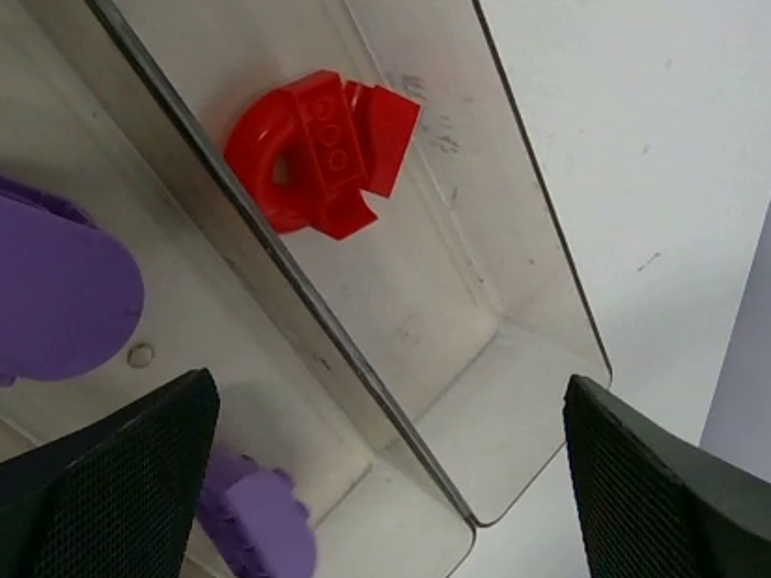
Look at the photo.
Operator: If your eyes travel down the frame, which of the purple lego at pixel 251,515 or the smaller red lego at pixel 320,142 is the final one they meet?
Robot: the purple lego
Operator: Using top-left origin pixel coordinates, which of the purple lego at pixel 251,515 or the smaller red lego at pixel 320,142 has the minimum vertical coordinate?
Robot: the smaller red lego
